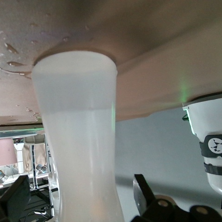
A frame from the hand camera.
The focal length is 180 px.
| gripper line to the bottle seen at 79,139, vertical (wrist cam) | Up: 4.6 centimetres |
